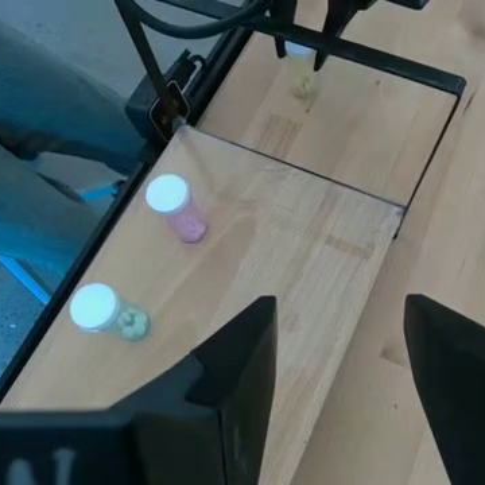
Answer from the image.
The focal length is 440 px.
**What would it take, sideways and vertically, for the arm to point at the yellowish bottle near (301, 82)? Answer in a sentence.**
I'd say 0.4 inches left and 1.9 inches up.

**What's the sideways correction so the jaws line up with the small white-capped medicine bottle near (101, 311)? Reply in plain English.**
4.9 inches left to line up with the small white-capped medicine bottle near (101, 311).

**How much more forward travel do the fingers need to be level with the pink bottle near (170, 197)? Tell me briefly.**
Around 6.7 inches forward.

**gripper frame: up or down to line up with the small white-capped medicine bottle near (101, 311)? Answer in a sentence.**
In the gripper frame, pointing straight at the small white-capped medicine bottle near (101, 311) requires the gripper to move down.

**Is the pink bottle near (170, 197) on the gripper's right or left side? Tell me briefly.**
Left, judging by the image.

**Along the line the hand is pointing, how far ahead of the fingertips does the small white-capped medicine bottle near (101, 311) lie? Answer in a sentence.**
It's 4.8 inches.

